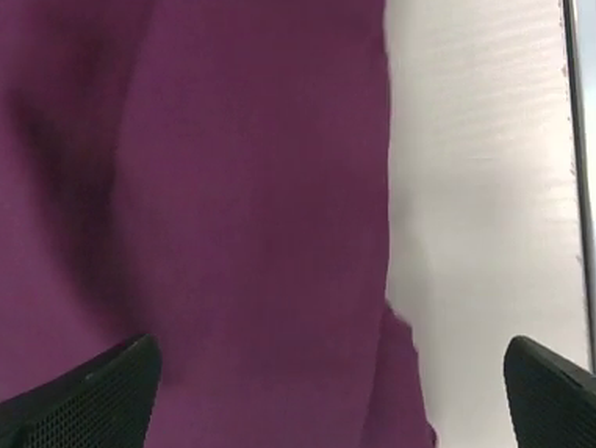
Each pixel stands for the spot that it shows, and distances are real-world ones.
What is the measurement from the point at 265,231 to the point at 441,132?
87 millimetres

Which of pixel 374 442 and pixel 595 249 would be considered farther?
pixel 374 442

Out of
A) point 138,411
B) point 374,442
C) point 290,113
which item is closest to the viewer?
point 138,411

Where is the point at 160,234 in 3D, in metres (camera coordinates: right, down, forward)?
(-0.053, 0.004, 0.243)

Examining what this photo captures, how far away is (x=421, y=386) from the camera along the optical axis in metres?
0.294

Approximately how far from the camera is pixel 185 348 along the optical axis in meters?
0.250

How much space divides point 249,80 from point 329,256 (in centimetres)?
7.2

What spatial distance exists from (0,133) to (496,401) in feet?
0.804

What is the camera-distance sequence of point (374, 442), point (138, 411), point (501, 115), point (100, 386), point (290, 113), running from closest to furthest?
point (100, 386), point (138, 411), point (290, 113), point (501, 115), point (374, 442)

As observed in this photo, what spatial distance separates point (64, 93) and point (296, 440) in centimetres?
17.1

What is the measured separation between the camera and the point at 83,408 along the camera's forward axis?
4.15 inches

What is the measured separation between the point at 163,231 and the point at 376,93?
0.097 metres

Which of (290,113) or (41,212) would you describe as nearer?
(290,113)

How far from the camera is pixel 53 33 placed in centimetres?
23.7

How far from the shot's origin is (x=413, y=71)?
0.253m

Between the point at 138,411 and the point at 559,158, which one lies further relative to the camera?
the point at 559,158

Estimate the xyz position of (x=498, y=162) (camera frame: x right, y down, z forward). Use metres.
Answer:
(0.084, -0.026, 0.253)

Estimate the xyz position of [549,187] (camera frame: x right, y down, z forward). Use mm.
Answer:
(105, -15, 250)

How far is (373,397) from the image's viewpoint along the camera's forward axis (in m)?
0.270

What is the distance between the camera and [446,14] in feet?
0.797

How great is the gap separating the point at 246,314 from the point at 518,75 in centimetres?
14.4

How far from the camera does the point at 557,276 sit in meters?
0.259

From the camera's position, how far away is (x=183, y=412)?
257 mm
